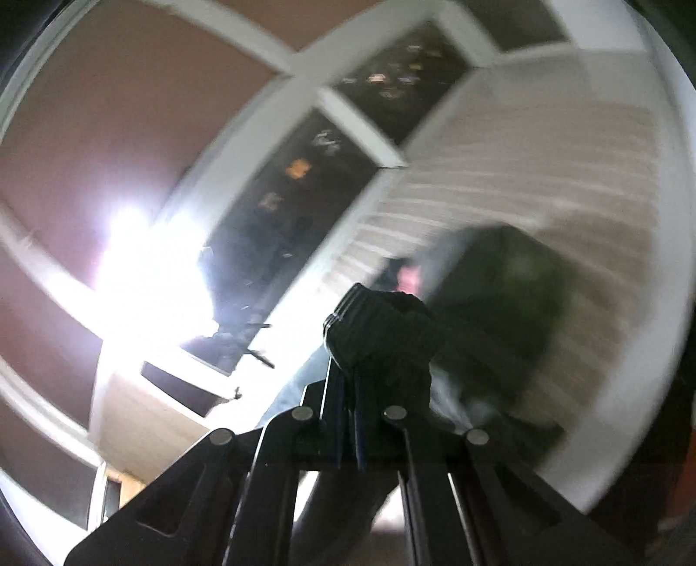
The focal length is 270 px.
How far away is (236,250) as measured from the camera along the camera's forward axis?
0.610 m

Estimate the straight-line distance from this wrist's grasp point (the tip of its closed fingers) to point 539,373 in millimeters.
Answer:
203

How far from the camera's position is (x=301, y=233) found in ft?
2.201

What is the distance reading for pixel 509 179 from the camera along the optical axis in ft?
1.184

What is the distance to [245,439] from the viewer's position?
6.9cm

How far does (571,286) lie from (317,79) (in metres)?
0.710

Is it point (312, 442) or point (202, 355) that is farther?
point (202, 355)

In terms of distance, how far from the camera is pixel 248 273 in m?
0.638

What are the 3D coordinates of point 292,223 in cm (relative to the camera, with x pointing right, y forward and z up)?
(-14.3, 65.3, 16.7)

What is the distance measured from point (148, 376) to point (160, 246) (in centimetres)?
36.6

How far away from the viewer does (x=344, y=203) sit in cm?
69.4

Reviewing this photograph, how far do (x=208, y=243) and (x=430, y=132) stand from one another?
703 mm

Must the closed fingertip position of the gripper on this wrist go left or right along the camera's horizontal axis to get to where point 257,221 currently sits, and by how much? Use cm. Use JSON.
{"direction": "left", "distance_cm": 22.4}

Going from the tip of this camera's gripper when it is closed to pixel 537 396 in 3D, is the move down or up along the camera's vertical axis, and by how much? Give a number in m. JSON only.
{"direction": "down", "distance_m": 0.065}

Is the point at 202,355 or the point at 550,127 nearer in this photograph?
the point at 550,127

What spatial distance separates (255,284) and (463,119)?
73.5 centimetres

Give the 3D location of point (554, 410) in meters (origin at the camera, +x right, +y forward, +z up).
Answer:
(0.187, 0.170, -0.110)

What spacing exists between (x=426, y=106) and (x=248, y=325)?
0.854 meters

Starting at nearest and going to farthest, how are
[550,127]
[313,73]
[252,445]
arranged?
[252,445] → [550,127] → [313,73]

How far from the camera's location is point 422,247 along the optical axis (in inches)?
17.63

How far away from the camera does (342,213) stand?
70.0 centimetres

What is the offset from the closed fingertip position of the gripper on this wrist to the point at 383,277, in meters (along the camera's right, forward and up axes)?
(0.060, 0.341, 0.057)

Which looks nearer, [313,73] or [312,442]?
[312,442]

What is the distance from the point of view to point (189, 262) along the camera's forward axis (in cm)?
55.6

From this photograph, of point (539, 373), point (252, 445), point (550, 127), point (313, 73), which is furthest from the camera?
point (313, 73)

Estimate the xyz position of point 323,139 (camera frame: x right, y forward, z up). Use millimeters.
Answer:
(-64, 615, 388)

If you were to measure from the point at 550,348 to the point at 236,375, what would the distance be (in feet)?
2.459
